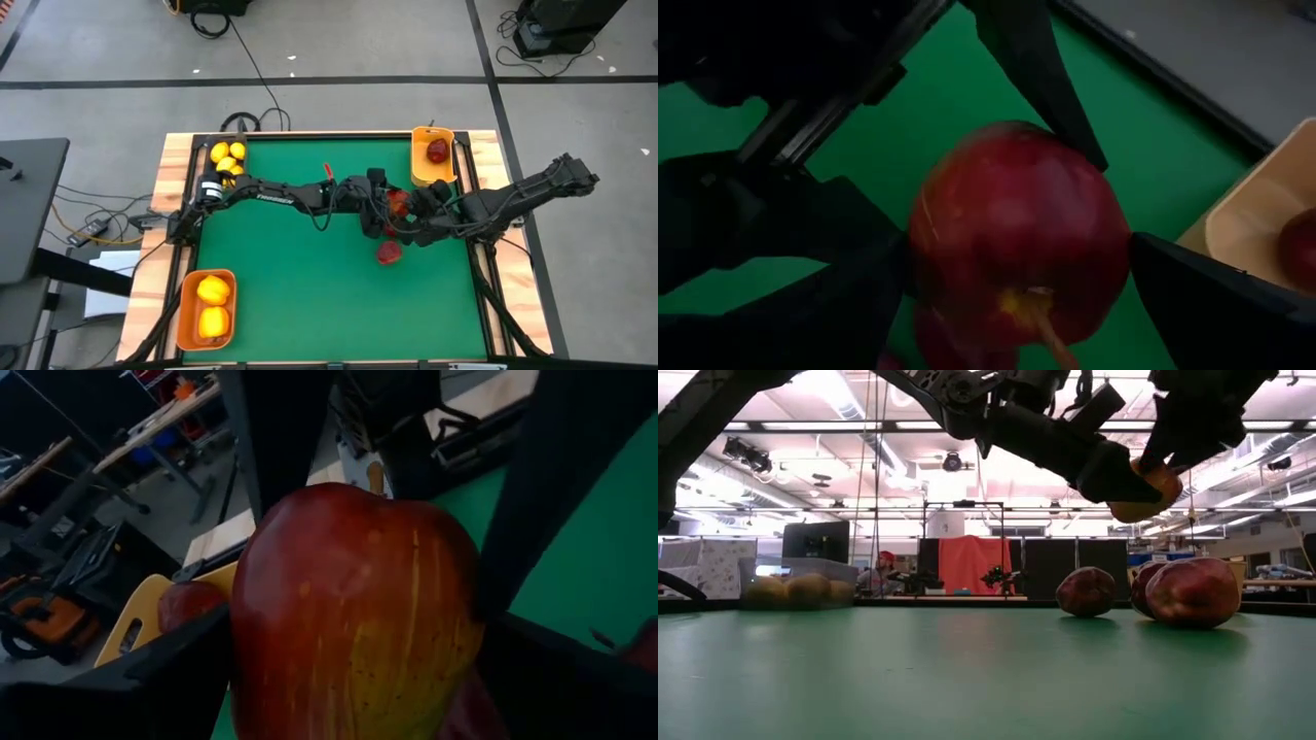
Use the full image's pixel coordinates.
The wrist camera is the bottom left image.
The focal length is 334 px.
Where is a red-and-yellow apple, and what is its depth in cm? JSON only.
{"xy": [354, 617], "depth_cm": 7.2}
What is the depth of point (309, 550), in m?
0.075
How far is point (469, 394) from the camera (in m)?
0.443
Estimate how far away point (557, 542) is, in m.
0.254
